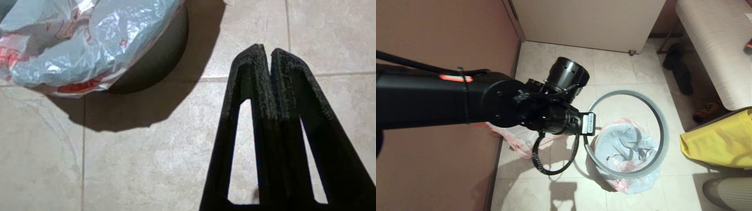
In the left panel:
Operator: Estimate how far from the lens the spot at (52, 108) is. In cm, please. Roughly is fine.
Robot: It's 69 cm away.
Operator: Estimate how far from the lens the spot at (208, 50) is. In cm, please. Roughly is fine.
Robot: It's 68 cm away.
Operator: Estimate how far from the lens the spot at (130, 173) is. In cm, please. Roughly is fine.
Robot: It's 67 cm away.
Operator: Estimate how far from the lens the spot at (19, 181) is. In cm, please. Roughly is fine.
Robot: It's 68 cm away.
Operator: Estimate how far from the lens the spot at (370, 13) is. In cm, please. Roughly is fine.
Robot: It's 66 cm away.
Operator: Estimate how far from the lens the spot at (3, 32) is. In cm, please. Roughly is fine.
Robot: It's 45 cm away.
